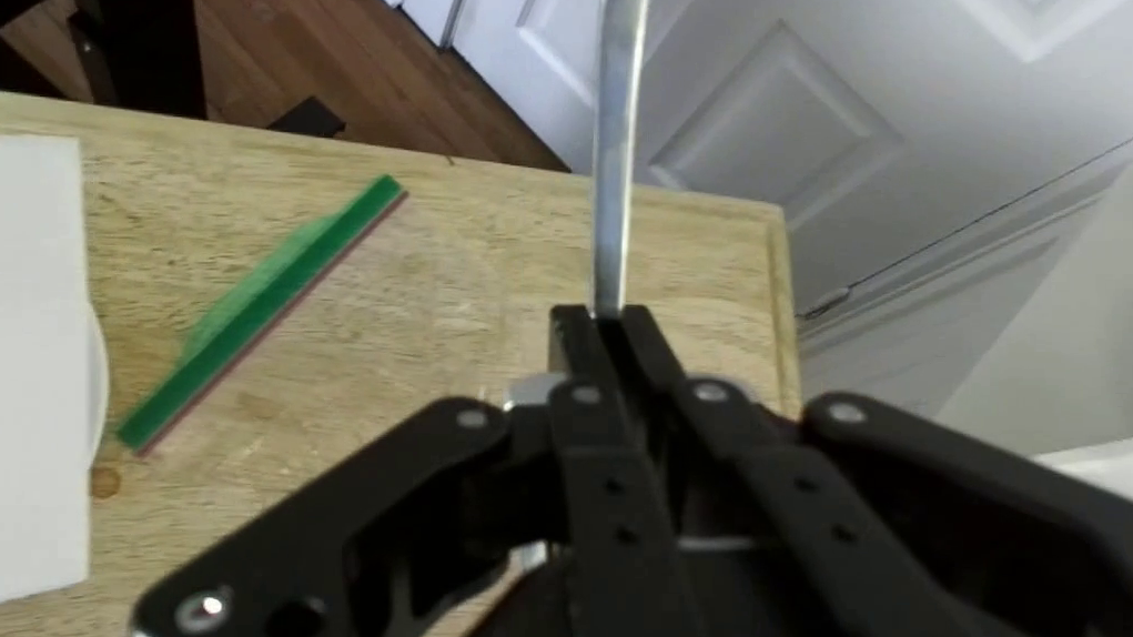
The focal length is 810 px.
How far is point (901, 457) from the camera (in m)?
0.110
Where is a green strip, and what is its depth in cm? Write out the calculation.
Position in the image: (249, 307)
Edge pixels: (119, 437), (381, 177)
Size in the image = √((381 − 119)² + (437 − 177)²) = 369 px
Real size ≈ 16.4 cm
Distance from the camera = focal length × real size ÷ size in the image = 810 × 16.4 ÷ 369 = 36.0 cm
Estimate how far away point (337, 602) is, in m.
0.088
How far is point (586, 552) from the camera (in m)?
0.086
